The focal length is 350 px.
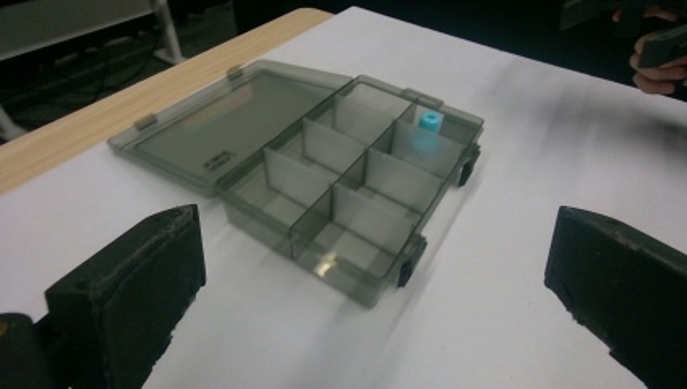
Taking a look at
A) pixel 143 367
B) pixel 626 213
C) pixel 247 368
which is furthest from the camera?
pixel 626 213

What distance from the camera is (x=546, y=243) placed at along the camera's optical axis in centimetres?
27.4

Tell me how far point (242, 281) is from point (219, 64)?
0.35 meters

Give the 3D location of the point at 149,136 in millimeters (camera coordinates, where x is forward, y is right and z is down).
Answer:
(324, -179, -53)

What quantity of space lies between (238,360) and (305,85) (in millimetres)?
287

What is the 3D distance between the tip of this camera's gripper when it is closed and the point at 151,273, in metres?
0.07

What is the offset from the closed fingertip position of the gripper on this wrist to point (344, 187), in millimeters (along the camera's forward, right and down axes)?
(151, -9, -13)

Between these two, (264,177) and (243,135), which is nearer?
(264,177)

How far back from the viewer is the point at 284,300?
8.97 inches

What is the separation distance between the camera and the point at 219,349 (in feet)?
0.67

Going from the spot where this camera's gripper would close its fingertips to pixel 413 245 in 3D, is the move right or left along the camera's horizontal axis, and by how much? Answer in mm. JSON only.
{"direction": "right", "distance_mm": 35}

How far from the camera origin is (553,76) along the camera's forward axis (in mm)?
464

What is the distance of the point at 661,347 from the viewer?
62 mm

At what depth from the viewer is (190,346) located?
0.20 m

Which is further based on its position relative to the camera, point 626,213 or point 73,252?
point 626,213

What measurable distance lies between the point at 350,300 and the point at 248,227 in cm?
9.0

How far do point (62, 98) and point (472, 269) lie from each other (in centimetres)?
186.2

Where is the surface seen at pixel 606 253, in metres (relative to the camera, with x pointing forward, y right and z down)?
(0.071, 0.054, 0.012)

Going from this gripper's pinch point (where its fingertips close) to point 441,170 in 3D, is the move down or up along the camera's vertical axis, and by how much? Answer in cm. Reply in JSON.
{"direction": "up", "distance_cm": 2.8}

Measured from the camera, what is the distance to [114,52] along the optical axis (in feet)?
5.87

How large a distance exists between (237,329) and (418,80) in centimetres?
35.5

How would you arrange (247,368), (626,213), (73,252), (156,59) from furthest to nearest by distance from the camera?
(156,59) > (626,213) > (73,252) > (247,368)

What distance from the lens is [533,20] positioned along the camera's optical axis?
0.52m

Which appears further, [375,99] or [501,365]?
[375,99]

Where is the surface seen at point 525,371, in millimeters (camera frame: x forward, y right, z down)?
(208, 108, 106)

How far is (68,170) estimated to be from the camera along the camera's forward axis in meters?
0.29

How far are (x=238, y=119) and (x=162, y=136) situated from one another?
0.07m
